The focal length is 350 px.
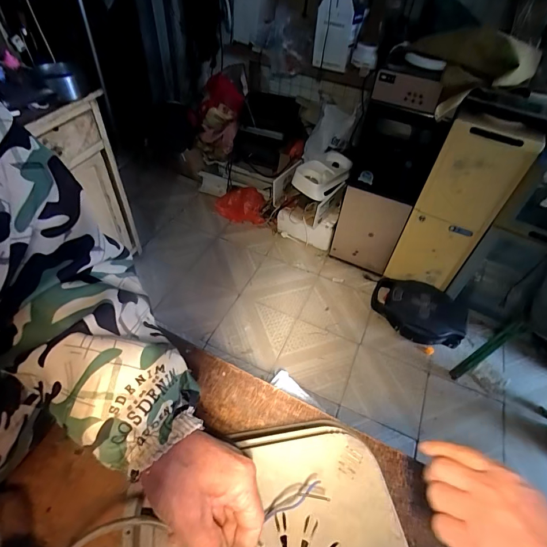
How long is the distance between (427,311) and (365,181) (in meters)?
0.58

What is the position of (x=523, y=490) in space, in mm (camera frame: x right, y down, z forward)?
(201, 174, 281)

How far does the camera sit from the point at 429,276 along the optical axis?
1.52m

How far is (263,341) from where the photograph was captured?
1431 mm

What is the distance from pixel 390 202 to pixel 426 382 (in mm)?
715

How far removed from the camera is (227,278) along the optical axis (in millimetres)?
1653

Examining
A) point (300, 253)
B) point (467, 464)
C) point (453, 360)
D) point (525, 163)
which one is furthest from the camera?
point (300, 253)

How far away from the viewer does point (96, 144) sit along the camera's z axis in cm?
125.0

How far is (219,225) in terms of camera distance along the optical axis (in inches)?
71.79

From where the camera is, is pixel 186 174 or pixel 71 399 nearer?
pixel 71 399

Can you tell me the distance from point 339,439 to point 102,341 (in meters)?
0.26

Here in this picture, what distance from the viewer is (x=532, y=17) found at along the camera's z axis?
1258 mm

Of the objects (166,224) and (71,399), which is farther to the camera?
(166,224)

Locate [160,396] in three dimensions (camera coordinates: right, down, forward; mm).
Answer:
(-88, 96, 272)

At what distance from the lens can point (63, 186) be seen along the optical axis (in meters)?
0.34

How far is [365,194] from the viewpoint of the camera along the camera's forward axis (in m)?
1.38

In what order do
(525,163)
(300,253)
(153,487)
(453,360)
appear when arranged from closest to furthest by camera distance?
(153,487)
(525,163)
(453,360)
(300,253)

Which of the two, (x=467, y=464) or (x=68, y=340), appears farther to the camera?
(x=467, y=464)

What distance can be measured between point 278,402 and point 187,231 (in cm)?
142.3

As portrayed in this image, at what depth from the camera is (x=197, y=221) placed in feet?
5.94

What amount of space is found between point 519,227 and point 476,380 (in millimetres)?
614

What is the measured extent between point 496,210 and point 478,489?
1206mm

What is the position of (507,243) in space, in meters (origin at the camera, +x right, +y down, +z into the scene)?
(0.866, -0.112, 1.291)
